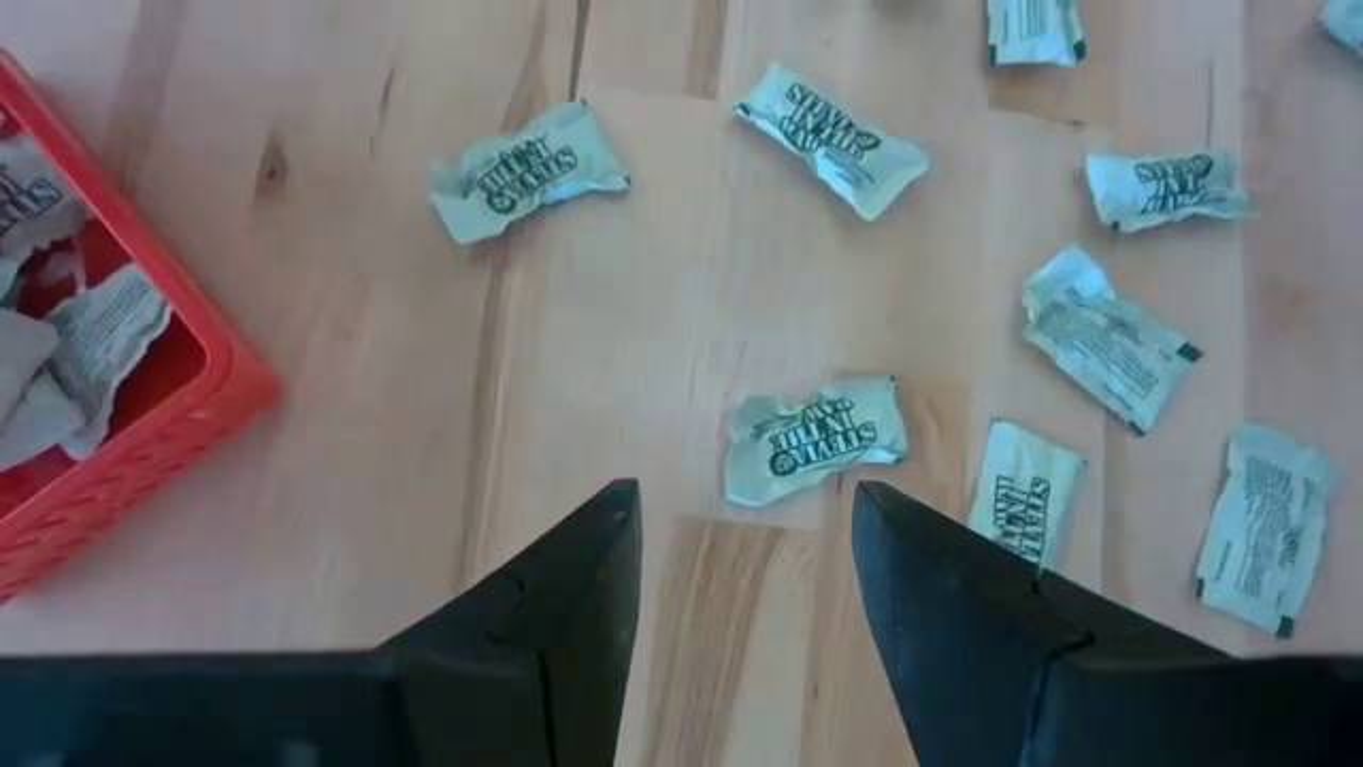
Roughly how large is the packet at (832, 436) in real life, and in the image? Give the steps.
Actual span ≈ 5.3 cm
Endpoints: (724, 458), (904, 423)
Apparent span = sqrt((904 - 724)^2 + (458 - 423)^2) = 183 px
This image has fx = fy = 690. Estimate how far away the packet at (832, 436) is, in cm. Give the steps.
Depth = focal length * actual span / apparent span = 690 * 5.3 / 183 = 20.0 cm
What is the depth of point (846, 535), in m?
0.20
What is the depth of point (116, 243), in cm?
18.8
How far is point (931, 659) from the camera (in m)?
0.08
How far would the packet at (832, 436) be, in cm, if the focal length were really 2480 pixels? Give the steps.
Depth = focal length * actual span / apparent span = 2480 * 5.3 / 183 = 71.8 cm
